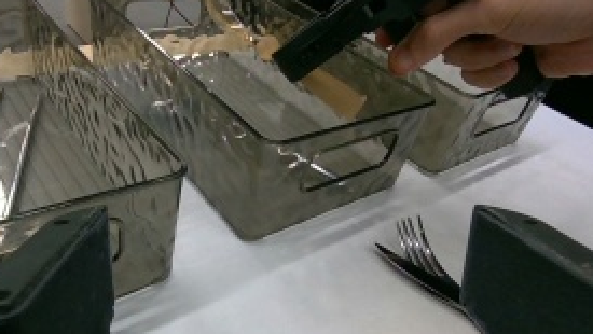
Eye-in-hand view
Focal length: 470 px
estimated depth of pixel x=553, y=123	21.8 in
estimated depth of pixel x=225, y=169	11.2 in
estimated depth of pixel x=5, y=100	13.9 in
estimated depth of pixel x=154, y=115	13.6 in
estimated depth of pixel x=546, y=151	19.3 in
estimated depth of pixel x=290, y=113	17.3 in
